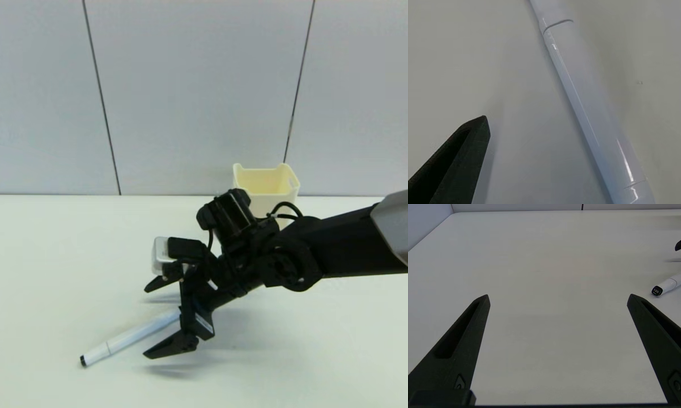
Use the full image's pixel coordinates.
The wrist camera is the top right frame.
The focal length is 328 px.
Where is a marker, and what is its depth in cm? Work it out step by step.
Pixel: (598, 123)
Edge pixels: (582, 131), (615, 117)
Apparent span = √((615 - 582)² + (131 - 117)²) = 36 px
Actual span ≈ 1.6 cm
Depth = focal length · actual span / apparent span = 328 · 1.6 / 36 = 14.6 cm
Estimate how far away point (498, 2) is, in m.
0.181
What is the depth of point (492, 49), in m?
0.172
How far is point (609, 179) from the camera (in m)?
0.139
